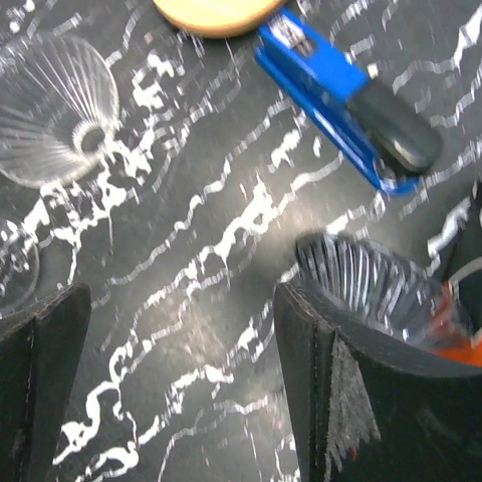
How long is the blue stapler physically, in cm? 14.3 cm
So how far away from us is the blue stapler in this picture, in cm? 23.3 cm
